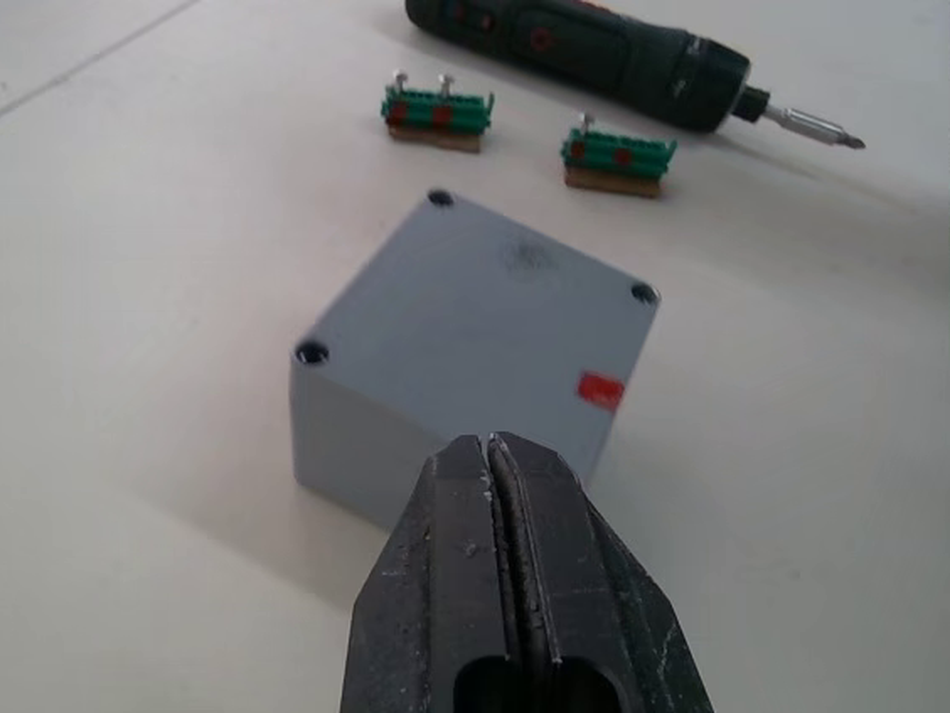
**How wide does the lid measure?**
7.0 cm

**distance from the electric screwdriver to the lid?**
20.7 cm

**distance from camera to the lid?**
16.9 cm

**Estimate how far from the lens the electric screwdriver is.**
31.2 cm

